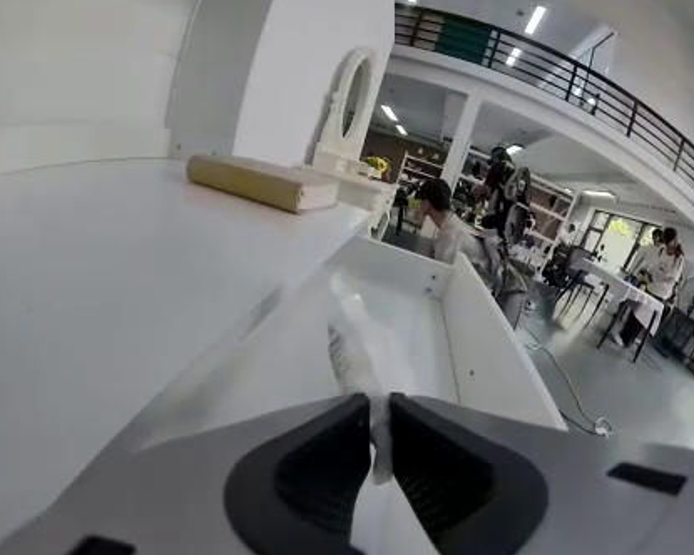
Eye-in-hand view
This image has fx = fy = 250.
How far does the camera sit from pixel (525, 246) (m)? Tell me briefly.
Somewhere near 3.83 m.

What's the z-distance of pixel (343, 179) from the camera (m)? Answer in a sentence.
It's 1.26 m away.

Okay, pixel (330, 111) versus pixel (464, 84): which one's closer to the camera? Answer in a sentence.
Pixel (330, 111) is closer to the camera.

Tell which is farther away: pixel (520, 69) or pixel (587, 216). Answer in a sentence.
Pixel (587, 216) is farther.

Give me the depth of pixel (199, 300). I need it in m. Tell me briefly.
0.14 m or so.

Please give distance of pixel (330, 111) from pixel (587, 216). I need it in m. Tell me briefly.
About 5.27 m, straight-line.

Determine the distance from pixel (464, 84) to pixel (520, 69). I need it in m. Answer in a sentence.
It comes to 1.07 m.

